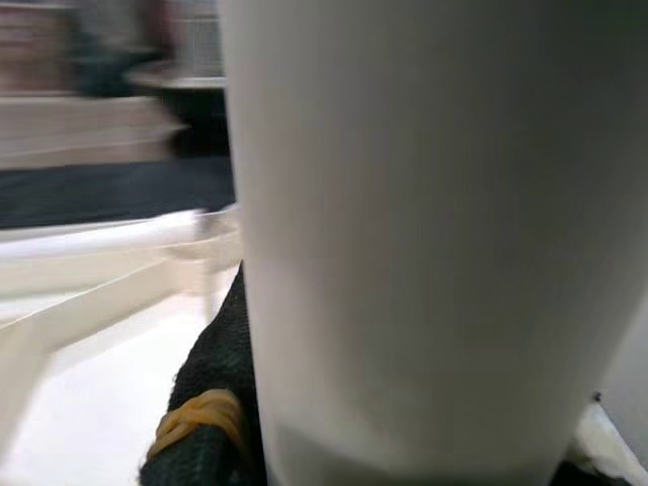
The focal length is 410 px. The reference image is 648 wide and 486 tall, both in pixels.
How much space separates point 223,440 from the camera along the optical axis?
0.063 metres

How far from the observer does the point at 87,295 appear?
0.793 ft

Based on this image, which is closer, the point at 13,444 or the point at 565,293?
the point at 565,293

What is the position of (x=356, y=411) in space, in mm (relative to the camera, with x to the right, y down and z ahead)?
(5, 27, 63)

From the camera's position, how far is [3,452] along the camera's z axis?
18.2 cm

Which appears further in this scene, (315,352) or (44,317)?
(44,317)

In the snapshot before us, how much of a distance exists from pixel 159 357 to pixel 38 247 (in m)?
0.147

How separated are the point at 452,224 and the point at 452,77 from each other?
0.054ft

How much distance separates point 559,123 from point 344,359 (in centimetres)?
4.1

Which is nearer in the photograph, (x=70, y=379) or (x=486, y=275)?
(x=486, y=275)

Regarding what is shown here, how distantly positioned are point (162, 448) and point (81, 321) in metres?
0.214

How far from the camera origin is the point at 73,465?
0.178m

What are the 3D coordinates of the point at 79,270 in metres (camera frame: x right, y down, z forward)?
(-0.167, 0.023, 0.277)

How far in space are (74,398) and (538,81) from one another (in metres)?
0.241

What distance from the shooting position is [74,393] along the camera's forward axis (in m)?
0.207

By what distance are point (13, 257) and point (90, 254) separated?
5.2 cm

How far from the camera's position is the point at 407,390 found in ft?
0.197

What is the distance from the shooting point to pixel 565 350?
0.189 feet

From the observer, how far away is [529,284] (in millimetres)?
51

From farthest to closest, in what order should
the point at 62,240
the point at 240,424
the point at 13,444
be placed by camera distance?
the point at 62,240, the point at 13,444, the point at 240,424

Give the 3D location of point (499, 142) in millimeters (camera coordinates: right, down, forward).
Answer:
(19, -11, 46)

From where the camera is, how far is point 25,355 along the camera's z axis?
0.218m

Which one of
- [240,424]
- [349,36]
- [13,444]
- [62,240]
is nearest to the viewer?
[349,36]
